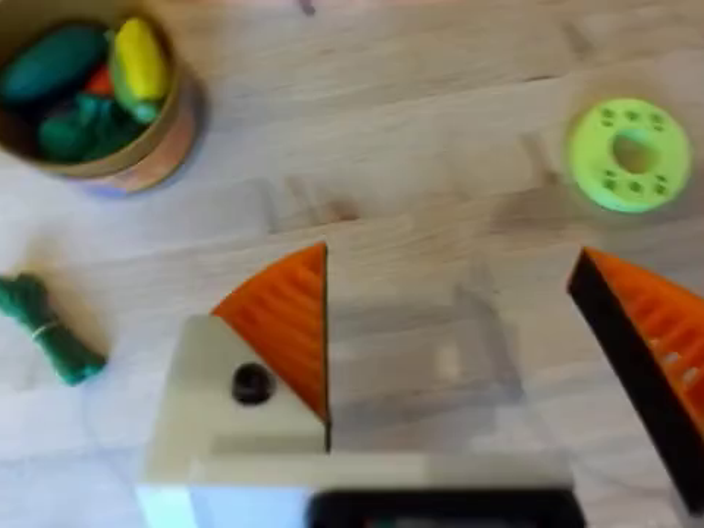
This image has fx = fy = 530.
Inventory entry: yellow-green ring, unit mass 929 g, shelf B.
Input: What distance separates the spot at <511, 185> from the bucket near <77, 88>? Report lengths in cm. A rough figure will do. Just the number.
Output: 35
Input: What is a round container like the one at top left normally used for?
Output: It is normally used for holding or storing small items.
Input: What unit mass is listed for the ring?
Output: The listed unit mass is 929 g.
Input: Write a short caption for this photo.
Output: A gripper with orange fingers hovers over a wood-grain surface scattered with a few colourful objects.
Input: Compute the norm of the vector from the vegetable near <43, 326> to the desk near <414, 175>. Report lengths in cm. A rough figure will do. Just the number.
Output: 32
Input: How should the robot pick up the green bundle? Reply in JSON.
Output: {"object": "green bundle", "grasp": "close the fingers across its narrow tied middle", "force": "gentle"}
Input: how far between the spot at <430, 294> and the spot at <175, 321>
Report lengths in cm. A rough figure will do. Just the number.
Output: 20
Input: How far does the vegetable near <43, 326> lie from the point of view of this shot? Report lengths in cm. A rough figure will do. Just the number.
Output: 39
